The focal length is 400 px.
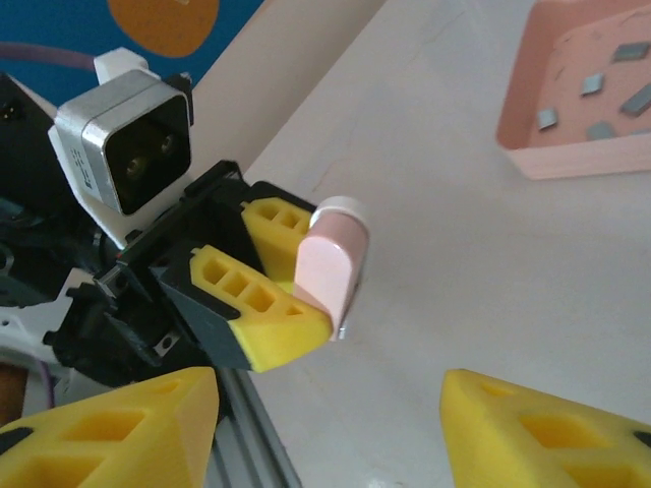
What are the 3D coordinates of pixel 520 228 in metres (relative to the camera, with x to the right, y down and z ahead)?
(0.146, -0.012, 0.295)

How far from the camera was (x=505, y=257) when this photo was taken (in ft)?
0.954

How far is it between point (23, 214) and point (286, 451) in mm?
255

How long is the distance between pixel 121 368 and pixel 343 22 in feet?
2.131

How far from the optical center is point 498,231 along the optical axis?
1.000ft

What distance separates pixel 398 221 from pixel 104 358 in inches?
11.81

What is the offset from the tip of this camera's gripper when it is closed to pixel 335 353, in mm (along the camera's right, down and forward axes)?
(9, 61, 253)

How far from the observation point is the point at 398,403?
0.286 meters

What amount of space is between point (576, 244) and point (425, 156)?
0.582 ft

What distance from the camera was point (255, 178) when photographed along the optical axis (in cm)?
62.7

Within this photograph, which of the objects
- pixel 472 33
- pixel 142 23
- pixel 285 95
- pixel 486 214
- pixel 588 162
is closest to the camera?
pixel 588 162

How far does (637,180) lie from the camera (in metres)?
0.259

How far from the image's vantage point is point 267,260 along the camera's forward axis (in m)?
0.194

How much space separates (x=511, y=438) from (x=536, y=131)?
1.070ft

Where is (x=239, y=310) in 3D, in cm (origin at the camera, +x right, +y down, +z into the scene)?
(-3.2, 2.6, 15.5)

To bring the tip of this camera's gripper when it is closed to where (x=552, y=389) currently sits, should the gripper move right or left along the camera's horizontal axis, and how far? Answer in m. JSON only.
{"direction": "right", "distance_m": 0.132}

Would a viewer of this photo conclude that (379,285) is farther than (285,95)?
No

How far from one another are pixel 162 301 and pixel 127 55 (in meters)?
0.107

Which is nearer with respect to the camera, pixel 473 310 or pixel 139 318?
pixel 139 318

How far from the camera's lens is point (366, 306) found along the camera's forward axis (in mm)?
351

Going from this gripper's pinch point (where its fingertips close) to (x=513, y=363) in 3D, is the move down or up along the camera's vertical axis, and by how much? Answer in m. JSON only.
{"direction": "down", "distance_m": 0.042}

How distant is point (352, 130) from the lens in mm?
517

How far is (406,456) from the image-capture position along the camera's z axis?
10.37 inches

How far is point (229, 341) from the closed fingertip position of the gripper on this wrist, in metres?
0.080

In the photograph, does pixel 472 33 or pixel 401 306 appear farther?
pixel 472 33

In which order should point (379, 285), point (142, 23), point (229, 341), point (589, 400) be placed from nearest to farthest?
point (229, 341) → point (589, 400) → point (379, 285) → point (142, 23)

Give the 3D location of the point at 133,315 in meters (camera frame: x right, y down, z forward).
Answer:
(-0.086, 0.032, 0.179)
